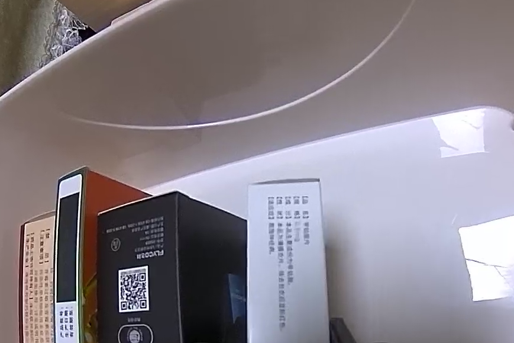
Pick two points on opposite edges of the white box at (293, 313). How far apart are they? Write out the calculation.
Physical size ≈ 2.2 cm
Endpoints: (247, 315), (328, 312)
Size in the image = √((328 - 247)² + (315 - 312)²) = 81 px
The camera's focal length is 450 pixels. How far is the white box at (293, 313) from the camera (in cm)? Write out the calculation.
Distance = focal length × physical size / size in the image = 450 × 2.2 / 81 = 12.2 cm
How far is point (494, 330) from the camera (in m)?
0.17
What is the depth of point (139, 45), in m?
0.15
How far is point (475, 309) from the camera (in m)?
0.17
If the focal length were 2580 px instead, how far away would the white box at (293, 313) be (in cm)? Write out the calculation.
Distance = focal length × physical size / size in the image = 2580 × 2.2 / 81 = 70.1 cm
